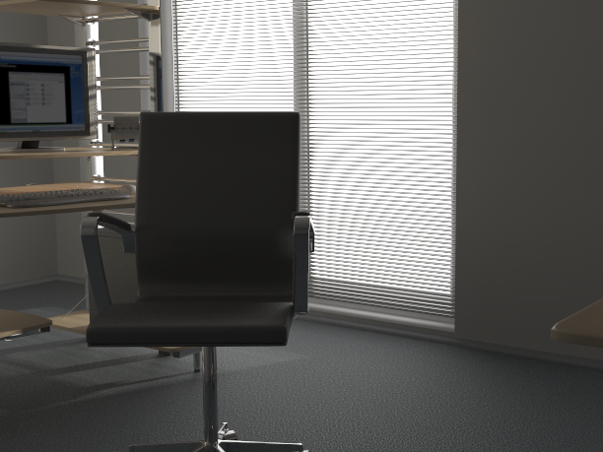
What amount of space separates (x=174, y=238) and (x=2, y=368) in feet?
4.86

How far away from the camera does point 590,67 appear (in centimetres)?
340

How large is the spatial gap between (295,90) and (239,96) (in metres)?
0.31

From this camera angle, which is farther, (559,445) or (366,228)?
(366,228)

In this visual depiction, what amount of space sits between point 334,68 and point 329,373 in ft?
5.37

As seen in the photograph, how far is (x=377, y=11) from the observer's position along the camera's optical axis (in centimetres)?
419

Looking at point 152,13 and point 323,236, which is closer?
point 152,13

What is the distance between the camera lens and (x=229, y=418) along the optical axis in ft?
9.96

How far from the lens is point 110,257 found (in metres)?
3.61

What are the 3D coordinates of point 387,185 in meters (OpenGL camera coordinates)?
(0.42, 0.20, -4.27)

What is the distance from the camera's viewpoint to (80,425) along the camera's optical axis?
2998mm

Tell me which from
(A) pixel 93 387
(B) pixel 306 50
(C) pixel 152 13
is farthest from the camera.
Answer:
(B) pixel 306 50

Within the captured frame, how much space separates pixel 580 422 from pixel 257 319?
136cm

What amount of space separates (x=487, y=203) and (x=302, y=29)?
139cm

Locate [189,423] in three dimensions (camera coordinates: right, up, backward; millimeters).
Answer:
(-375, -668, -2989)

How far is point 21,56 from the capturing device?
11.3 ft

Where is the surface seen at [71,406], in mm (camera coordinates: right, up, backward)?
(-820, -645, -3199)

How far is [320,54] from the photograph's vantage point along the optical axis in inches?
168

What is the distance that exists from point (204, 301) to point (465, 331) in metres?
1.67

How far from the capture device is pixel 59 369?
144 inches

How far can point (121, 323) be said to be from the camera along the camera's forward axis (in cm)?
216

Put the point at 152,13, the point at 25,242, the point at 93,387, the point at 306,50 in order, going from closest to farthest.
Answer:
the point at 93,387 < the point at 152,13 < the point at 306,50 < the point at 25,242
